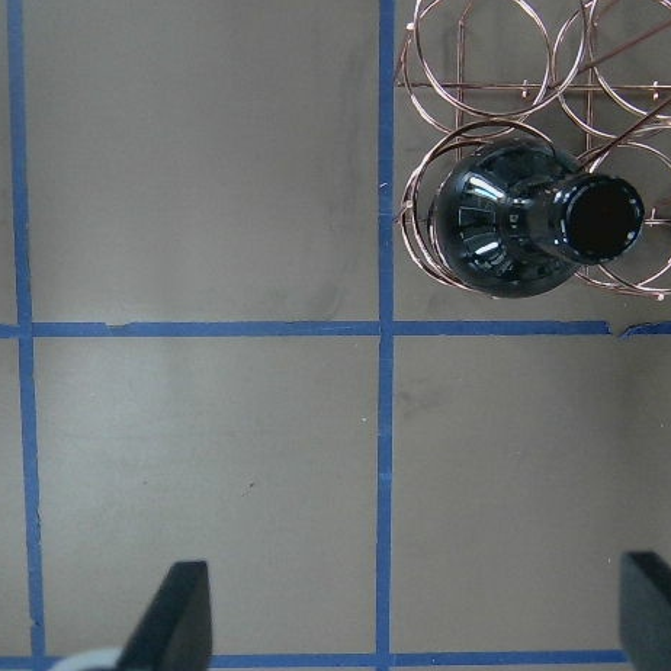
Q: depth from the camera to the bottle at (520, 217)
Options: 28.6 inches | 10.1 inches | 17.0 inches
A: 10.1 inches
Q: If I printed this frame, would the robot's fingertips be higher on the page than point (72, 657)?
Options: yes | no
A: yes
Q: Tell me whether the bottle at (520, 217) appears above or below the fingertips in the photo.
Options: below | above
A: above
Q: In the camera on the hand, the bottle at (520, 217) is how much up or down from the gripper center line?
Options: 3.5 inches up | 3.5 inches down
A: 3.5 inches up
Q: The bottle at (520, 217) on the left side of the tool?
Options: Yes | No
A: No
